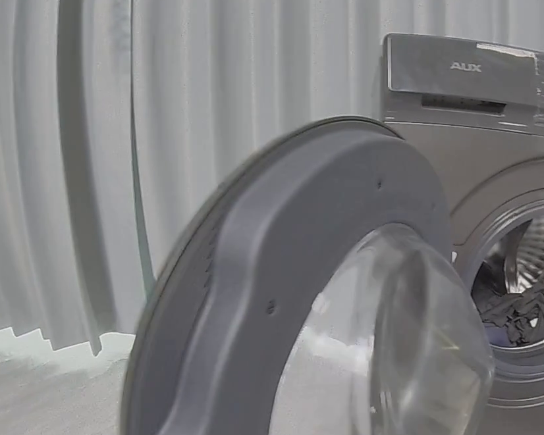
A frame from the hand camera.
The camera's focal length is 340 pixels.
- the door @ (313,345) distance to camera: 20.0 centimetres
- distance camera to the spot at pixel (493,295): 64.3 centimetres
- the spot at pixel (201,96) camera range: 104.3 centimetres
- nearer of the spot at pixel (523,11) and the spot at pixel (328,322): the spot at pixel (328,322)
- Distance (the door @ (313,345), the spot at pixel (523,11)): 117.6 centimetres
